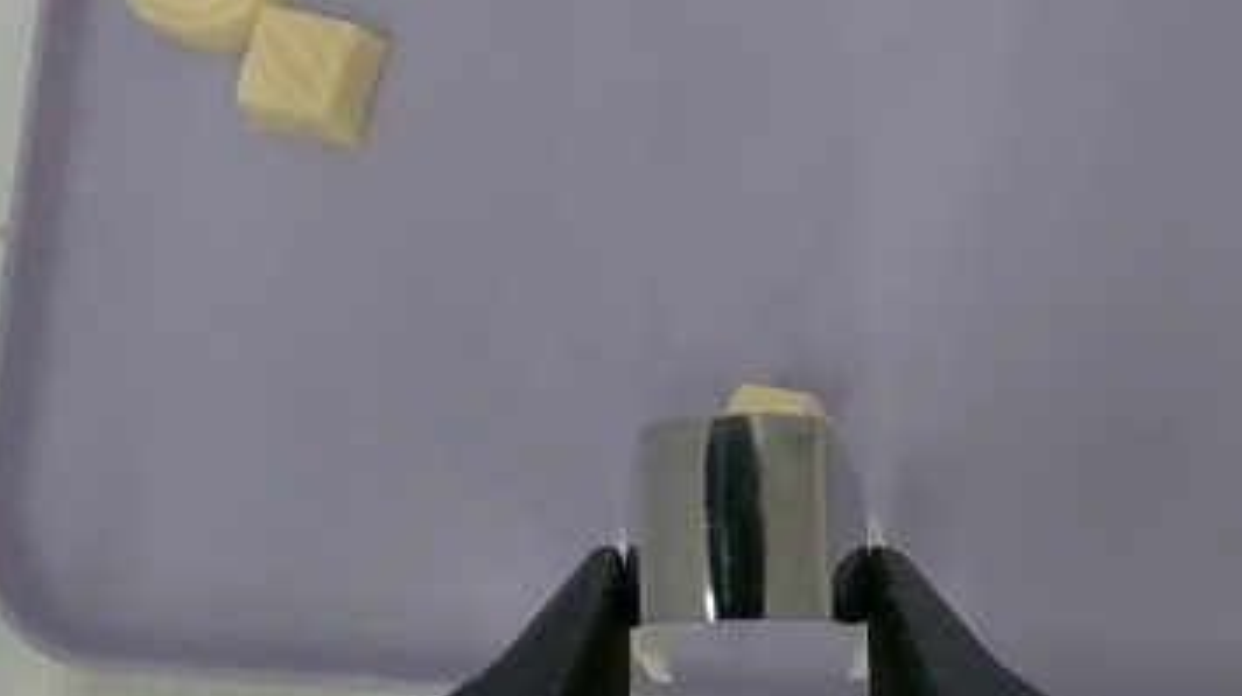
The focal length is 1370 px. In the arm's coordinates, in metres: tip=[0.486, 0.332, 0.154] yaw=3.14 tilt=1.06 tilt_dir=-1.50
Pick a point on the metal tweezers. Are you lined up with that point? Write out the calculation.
Metal tweezers: at (743, 522)
Where the gripper would land if lowered straight down: (745, 582)
Offset right in the picture ≈ 0.002 m
Offset up in the picture ≈ 0.005 m
Picture right, in the arm's axes = (cos(yaw), sin(yaw)) = (cos(3.14), sin(3.14)) = (-1.000, 0.002)
Picture up, in the arm's axes = (-sin(yaw), cos(yaw)) = (-0.002, -1.000)
Move = offset right × picture right + offset up × picture up = 0.002 × (-1.000, 0.002) + 0.005 × (-0.002, -1.000) = (-0.002, -0.005) m
Target = tip + move = (0.486, 0.332) + (-0.002, -0.005) = (0.484, 0.327) m
Distance to move = √((-0.002)² + (-0.005)²) = 0.005 m
Lined up (within 0.02 m)? 0.005 < 0.02, so yes
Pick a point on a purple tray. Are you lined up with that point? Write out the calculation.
Purple tray: at (1051, 75)
Where the gripper would land if lowered straight down: (745, 582)
Offset right in the picture ≈ 0.049 m
Offset up in the picture ≈ 0.114 m
Picture right, in the arm's axes = (cos(yaw), sin(yaw)) = (cos(3.14), sin(3.14)) = (-1.000, 0.002)
Picture up, in the arm's axes = (-sin(yaw), cos(yaw)) = (-0.002, -1.000)
Move = offset right × picture right + offset up × picture up = 0.049 × (-1.000, 0.002) + 0.114 × (-0.002, -1.000) = (-0.049, -0.114) m
Target = tip + move = (0.486, 0.332) + (-0.049, -0.114) = (0.437, 0.218) m
Distance to move = √((-0.049)² + (-0.114)²) = 0.124 m
Lined up (within 0.02 m)? 0.124 ≥ 0.02, so no
